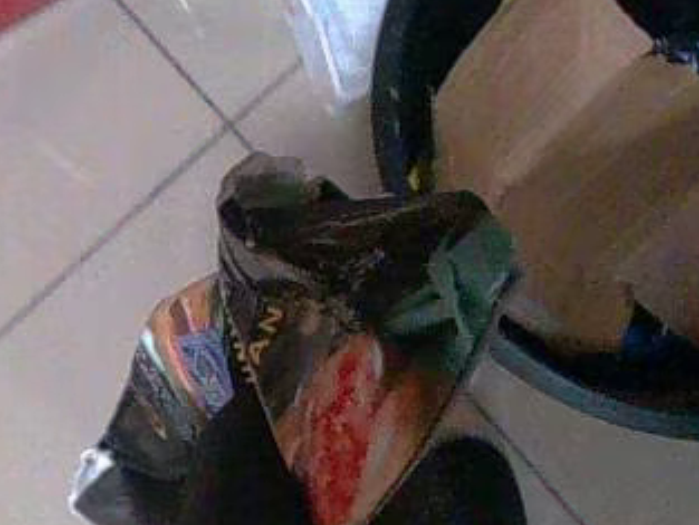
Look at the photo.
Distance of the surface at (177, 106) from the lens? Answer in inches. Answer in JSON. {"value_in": 23.4}
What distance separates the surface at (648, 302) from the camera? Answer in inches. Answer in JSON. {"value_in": 20.4}
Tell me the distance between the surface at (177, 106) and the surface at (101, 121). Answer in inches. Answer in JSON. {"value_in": 2.0}
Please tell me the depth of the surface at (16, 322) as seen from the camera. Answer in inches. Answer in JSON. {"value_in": 23.1}
